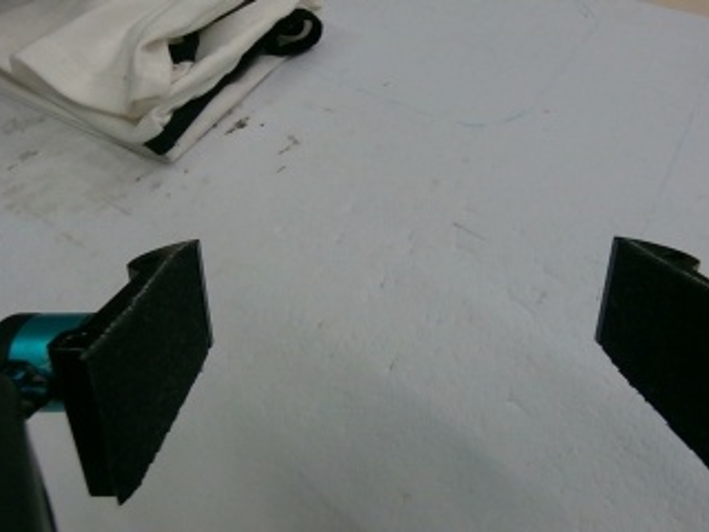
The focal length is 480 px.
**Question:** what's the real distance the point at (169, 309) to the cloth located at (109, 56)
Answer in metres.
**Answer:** 0.211

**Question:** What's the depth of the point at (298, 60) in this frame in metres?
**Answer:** 0.287

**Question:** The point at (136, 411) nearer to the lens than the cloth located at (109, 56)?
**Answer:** Yes

